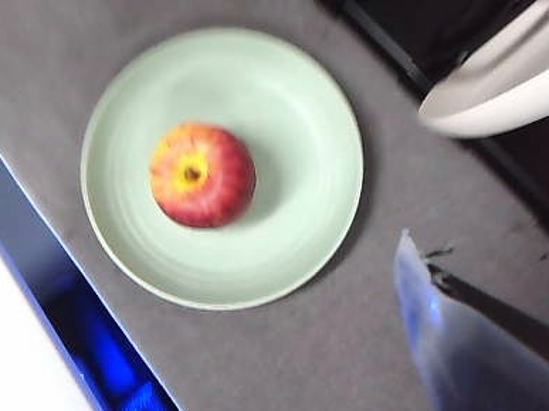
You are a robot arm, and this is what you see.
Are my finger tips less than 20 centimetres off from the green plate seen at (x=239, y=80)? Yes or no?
No

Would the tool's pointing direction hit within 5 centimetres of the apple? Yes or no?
No

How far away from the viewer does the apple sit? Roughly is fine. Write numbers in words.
Forty-one centimetres

